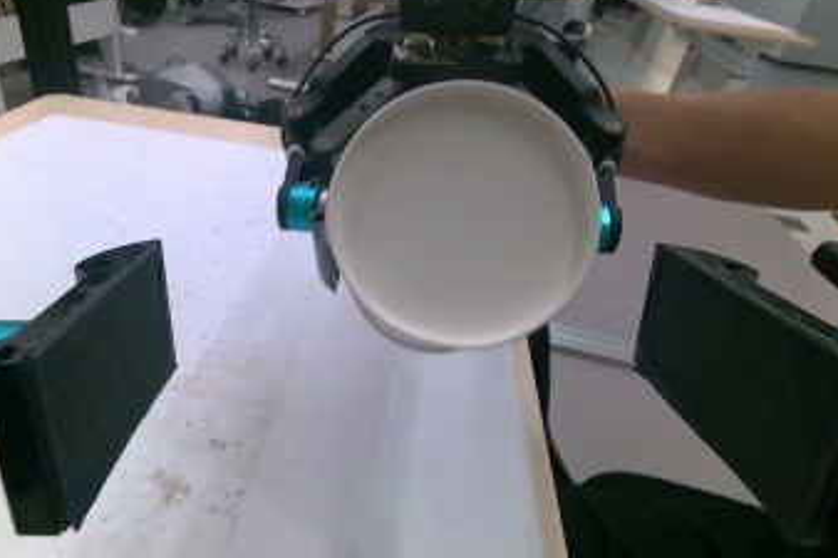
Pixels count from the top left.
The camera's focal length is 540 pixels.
**Question:** Is the white paper cup's width bigger than 9 centimeters?
1) Yes
2) No
**Answer:** 2) No

**Question:** Distance of the white paper cup from the lens?
1) 7.8 centimeters
2) 13.9 centimeters
3) 4.4 centimeters
4) 24.8 centimeters
**Answer:** 2) 13.9 centimeters

